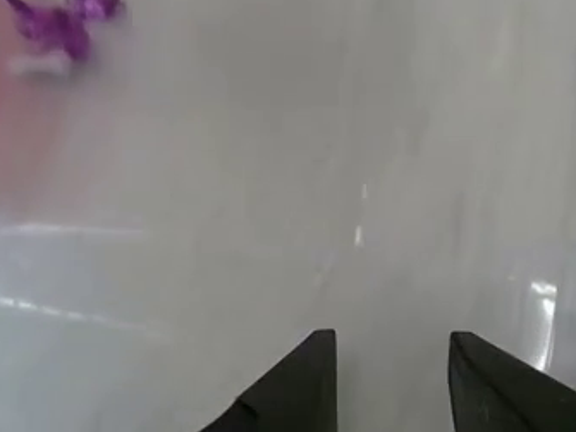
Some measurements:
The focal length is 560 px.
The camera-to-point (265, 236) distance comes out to 19 cm.
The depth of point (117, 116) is 22 cm.
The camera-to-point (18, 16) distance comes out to 24 cm.
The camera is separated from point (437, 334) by 16 cm.
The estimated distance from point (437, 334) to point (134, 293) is 10 cm.
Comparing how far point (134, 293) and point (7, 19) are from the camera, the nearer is point (134, 293).
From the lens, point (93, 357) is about 19 cm away.
